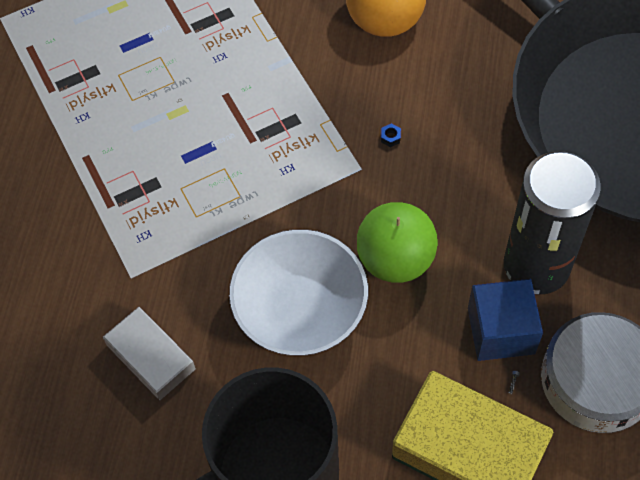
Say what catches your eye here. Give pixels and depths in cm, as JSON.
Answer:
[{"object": "nut", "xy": [390, 130], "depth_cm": 98.7}, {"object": "bowl", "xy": [298, 292], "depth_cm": 92.0}]

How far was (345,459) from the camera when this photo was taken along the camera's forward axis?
0.860 meters

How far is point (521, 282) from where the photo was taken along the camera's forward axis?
2.867ft

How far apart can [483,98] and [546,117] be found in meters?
0.056

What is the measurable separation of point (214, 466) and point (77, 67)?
43.0cm

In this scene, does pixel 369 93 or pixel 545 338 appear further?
pixel 369 93

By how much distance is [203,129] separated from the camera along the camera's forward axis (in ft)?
3.271

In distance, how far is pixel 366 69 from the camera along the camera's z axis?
1022 mm

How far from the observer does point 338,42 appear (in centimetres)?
103.6

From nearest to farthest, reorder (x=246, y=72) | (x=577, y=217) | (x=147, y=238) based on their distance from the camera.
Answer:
(x=577, y=217) < (x=147, y=238) < (x=246, y=72)

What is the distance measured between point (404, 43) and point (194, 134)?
0.667 feet

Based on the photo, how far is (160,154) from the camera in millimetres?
987

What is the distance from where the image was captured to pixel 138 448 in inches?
34.19

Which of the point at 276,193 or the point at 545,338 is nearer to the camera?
the point at 545,338

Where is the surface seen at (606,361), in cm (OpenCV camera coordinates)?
(20.9, 8.9, 85.3)

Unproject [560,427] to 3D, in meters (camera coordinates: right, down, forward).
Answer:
(0.178, 0.139, 0.867)

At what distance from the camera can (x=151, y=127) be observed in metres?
1.000

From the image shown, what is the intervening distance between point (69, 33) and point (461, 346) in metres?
0.452
